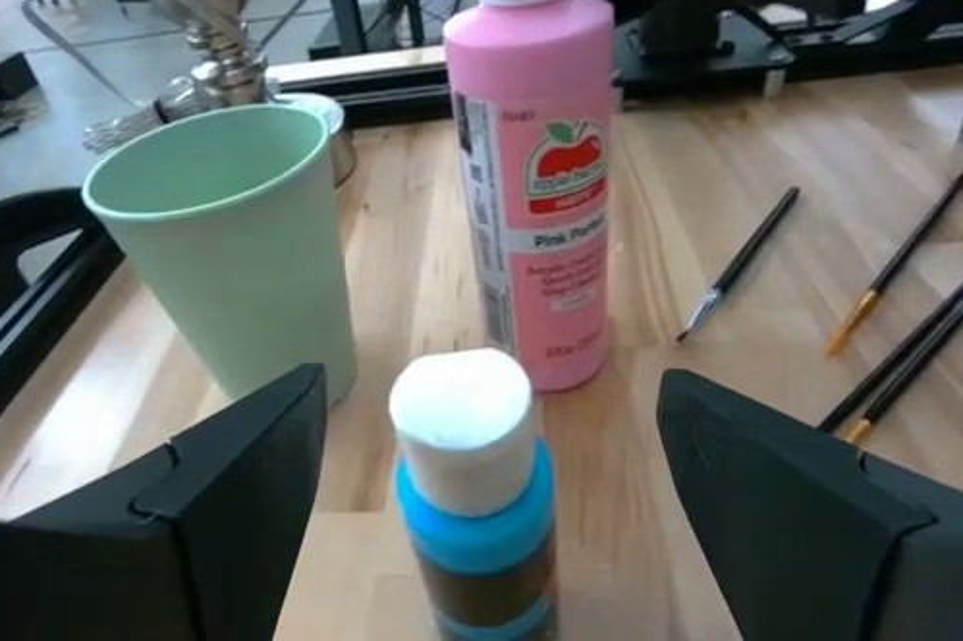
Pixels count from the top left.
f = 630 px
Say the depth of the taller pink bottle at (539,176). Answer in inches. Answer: 7.4 inches
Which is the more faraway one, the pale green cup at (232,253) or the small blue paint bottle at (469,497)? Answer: The pale green cup
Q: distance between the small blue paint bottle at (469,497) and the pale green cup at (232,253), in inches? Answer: 4.5 inches
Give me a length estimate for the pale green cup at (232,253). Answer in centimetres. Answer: 10.8 centimetres
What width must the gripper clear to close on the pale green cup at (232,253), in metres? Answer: 0.069 metres
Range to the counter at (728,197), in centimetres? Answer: 33.7 centimetres
